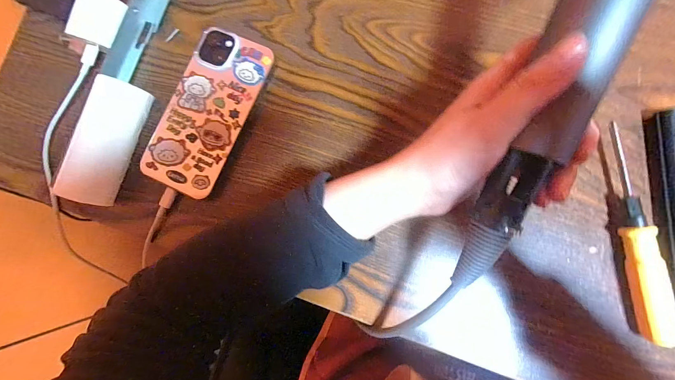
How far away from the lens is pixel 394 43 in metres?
0.259

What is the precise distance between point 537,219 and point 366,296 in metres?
0.150

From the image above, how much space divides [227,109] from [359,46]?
12.8cm

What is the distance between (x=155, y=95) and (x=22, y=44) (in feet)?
0.451

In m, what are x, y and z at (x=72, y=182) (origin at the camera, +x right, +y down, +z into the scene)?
(-0.214, -0.006, 0.238)

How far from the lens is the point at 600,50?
138 mm

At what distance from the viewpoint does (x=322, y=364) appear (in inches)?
15.03

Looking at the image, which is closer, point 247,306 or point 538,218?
point 538,218

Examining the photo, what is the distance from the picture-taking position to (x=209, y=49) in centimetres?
25.9

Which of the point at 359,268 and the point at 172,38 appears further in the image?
the point at 172,38

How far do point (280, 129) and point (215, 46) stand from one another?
0.305 feet

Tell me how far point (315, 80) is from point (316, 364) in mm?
347

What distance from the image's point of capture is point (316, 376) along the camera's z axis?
1.227 ft

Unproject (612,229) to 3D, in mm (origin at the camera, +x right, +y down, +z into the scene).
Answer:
(214, 31, 229)

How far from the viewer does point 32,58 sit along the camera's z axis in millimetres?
272

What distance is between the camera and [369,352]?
1.195ft

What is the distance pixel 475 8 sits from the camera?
25.4cm

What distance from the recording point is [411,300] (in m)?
0.235

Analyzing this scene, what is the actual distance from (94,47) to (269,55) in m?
0.153

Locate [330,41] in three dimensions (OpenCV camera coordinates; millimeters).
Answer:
(-6, -132, 262)
